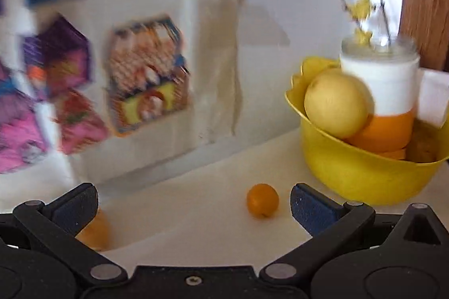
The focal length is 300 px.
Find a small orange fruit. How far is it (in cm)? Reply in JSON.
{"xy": [263, 200], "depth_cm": 27.2}
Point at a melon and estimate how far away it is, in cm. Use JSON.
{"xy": [96, 232], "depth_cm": 23.9}
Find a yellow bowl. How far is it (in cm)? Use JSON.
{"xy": [362, 170], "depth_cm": 22.8}
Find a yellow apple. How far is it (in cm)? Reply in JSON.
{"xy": [336, 104], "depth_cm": 21.9}
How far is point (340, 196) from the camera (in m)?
0.28
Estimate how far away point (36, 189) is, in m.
0.26
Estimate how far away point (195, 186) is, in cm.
32.7
